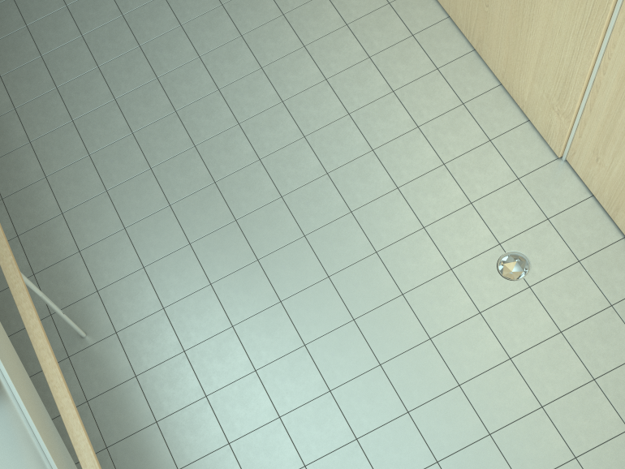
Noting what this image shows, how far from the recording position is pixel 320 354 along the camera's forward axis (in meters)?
3.95

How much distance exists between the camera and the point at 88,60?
5.32 m

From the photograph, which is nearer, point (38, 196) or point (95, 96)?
point (38, 196)

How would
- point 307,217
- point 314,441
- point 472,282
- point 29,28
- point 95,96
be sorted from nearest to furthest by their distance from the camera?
point 314,441 < point 472,282 < point 307,217 < point 95,96 < point 29,28

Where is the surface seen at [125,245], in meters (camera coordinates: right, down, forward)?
(-1.18, 0.07, 4.49)

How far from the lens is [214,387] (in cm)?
392

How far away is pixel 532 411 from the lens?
3.63 metres

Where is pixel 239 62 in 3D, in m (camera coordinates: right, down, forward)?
(-0.49, -1.11, 5.13)

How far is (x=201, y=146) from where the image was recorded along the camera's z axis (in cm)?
481

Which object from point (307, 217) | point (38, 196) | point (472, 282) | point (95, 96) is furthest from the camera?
point (95, 96)

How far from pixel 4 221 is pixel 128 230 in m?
0.87

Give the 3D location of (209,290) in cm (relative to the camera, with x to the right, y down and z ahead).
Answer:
(-63, 33, 426)

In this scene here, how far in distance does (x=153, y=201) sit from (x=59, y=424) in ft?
5.09

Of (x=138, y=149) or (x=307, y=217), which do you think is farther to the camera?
(x=138, y=149)

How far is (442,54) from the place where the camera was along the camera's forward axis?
16.3ft

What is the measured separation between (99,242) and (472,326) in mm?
2390

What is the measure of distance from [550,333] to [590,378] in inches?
13.0

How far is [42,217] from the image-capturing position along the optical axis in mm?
4680

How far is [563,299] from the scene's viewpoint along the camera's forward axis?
156 inches

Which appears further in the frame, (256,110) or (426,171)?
(256,110)

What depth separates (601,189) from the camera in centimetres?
417

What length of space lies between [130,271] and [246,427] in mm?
1289

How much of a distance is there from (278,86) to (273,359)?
1.94 meters
